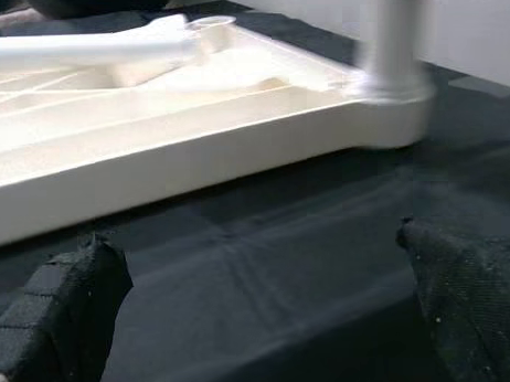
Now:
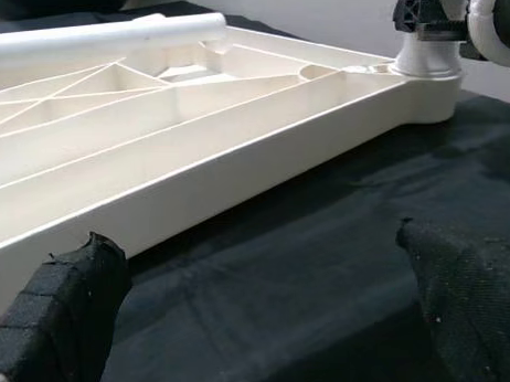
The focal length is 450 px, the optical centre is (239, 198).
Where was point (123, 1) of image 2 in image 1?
[165, 0]
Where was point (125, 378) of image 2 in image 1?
[181, 337]
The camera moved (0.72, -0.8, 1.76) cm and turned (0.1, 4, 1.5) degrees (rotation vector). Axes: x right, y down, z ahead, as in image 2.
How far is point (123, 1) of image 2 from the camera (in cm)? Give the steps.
Same point in image 1: (165, 0)
Lens distortion: small
Without the rotation = (165, 0) rotated by (-0.1, -4, -1.5) degrees = (127, 1)
Shift in x = 127 - 123 = 4 px, too small to triangulate
Estimated depth ≈ 85.6 cm
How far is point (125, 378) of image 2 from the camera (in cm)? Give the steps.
Same point in image 1: (181, 337)
Lens distortion: small
Without the rotation = (181, 337) rotated by (-0.1, -4, -1.5) degrees = (152, 341)
Shift in y = 341 - 378 = -37 px
Pixels from centre = 341 - 198 = 143 px
Depth = (focal length · move down - pixels from centre · move ahead) / shift = (450 · (-0.8) - 143 · 1.76) / (-37) = (-360 - 251.68) / (-37) = -611.68 / (-37) = 16.5 cm
